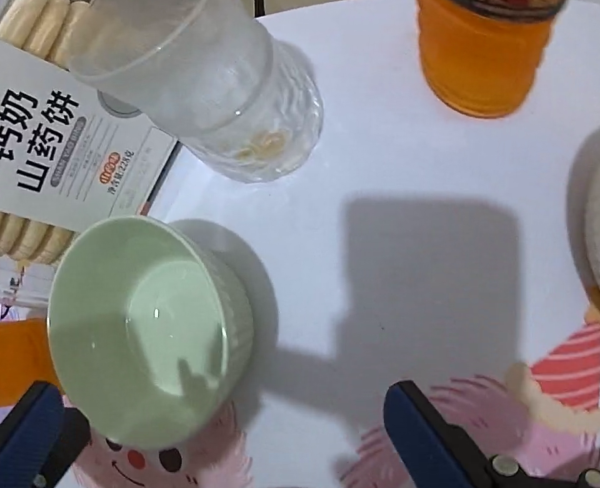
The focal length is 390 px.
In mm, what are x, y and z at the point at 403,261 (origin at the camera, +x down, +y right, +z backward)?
(8, 53, -193)

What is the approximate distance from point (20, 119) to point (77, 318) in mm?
120

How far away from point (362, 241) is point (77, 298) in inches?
6.44

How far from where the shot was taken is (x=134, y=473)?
0.223m

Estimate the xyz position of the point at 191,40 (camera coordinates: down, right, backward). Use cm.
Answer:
(-6.7, -3.2, -10.9)

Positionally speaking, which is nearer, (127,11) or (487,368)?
(127,11)

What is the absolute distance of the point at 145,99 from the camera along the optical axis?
130mm

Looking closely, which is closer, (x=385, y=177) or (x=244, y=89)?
(x=244, y=89)

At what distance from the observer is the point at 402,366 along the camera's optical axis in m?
0.186

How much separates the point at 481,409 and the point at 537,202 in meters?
0.109

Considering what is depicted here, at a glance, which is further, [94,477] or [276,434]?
[94,477]

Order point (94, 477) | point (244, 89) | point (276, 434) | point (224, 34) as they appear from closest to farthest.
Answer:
point (224, 34) < point (244, 89) < point (276, 434) < point (94, 477)

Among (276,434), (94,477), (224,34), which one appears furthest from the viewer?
(94,477)

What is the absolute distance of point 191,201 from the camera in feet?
0.761

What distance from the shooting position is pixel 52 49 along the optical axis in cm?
15.0

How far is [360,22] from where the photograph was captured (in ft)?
0.698

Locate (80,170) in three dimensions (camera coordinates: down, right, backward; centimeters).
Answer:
(-4.4, -12.2, -18.9)

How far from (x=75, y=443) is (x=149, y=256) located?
12.4 cm

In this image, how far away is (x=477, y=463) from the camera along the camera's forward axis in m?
0.070

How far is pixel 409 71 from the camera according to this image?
0.661 ft

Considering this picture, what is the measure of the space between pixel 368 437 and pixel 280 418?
5.1 cm

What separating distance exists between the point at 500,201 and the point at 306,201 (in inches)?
4.20

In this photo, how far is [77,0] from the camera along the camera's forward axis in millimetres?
157
